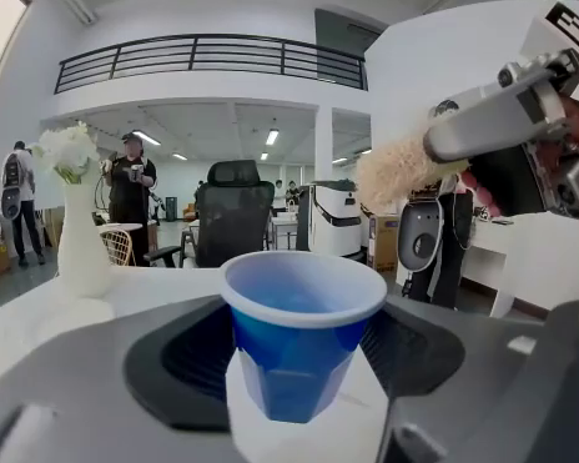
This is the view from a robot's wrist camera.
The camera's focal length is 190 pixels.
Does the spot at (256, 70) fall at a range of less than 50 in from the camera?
no
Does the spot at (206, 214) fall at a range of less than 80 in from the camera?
yes
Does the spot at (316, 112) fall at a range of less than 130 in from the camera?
yes
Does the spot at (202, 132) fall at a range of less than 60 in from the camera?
no
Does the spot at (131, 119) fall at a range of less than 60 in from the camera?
no
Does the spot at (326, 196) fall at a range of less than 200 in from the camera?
yes
